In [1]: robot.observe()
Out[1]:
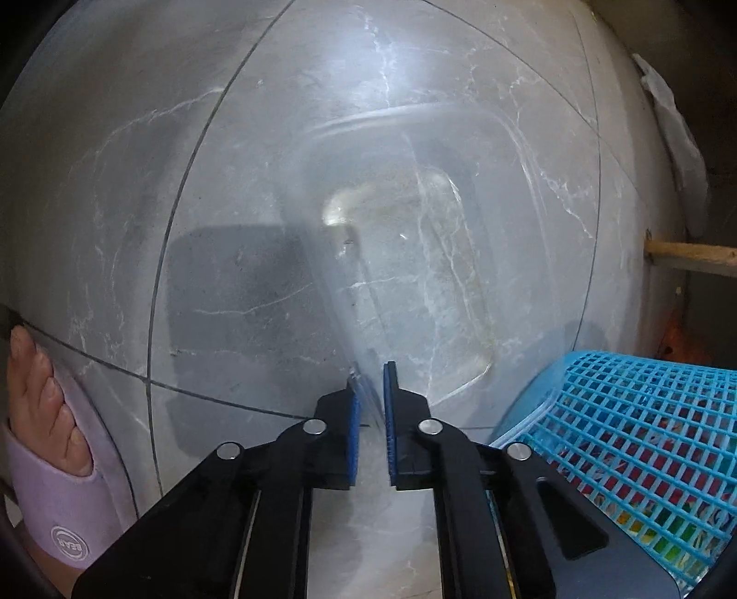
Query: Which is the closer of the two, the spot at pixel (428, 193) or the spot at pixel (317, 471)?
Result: The spot at pixel (317, 471).
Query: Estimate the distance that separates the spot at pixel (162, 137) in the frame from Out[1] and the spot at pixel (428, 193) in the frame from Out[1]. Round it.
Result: 15 centimetres.
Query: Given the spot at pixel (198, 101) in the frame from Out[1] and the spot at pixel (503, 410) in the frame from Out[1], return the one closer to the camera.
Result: The spot at pixel (198, 101) in the frame from Out[1].
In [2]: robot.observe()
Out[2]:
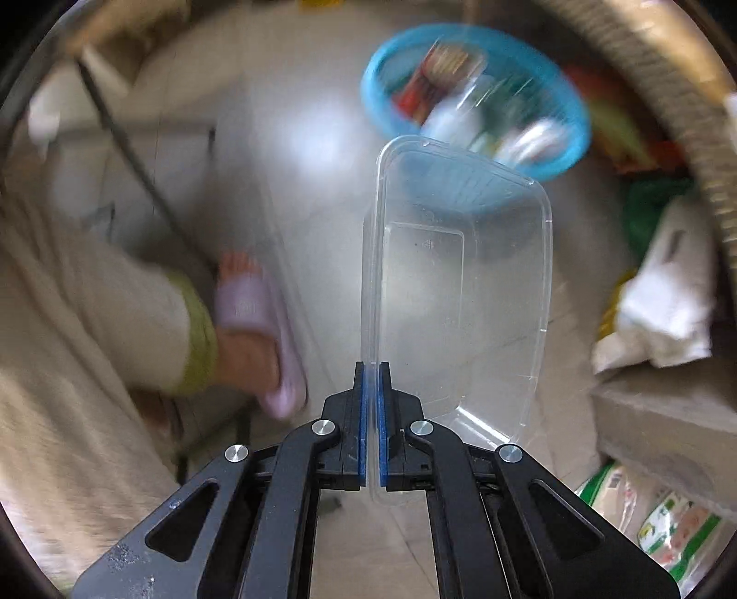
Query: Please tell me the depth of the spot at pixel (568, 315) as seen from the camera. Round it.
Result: 41 centimetres.
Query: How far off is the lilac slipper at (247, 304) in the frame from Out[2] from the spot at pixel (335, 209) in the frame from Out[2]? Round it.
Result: 21 centimetres.
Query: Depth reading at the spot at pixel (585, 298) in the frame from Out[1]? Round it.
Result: 21 centimetres.
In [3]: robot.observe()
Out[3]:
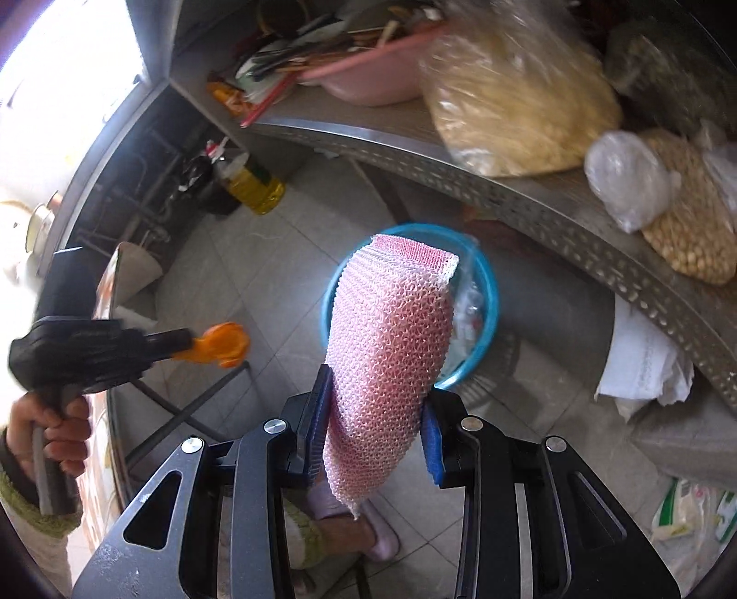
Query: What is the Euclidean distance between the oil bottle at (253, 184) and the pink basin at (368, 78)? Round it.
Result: 80 centimetres.
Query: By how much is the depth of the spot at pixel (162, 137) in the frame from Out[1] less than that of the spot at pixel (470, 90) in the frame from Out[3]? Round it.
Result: 9 centimetres.
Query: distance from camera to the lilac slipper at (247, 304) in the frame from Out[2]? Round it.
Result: 39 centimetres.
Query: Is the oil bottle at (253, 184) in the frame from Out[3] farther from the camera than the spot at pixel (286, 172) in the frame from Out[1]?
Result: Yes.
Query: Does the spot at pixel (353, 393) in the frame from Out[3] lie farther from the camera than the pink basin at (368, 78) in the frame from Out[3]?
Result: No.
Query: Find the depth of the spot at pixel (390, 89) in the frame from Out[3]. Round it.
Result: 28 centimetres.
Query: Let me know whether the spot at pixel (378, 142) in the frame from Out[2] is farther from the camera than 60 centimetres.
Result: No.
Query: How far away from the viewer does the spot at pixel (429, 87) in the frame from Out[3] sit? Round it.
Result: 23 centimetres.
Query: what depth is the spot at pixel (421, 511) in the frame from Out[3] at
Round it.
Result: 44 centimetres.
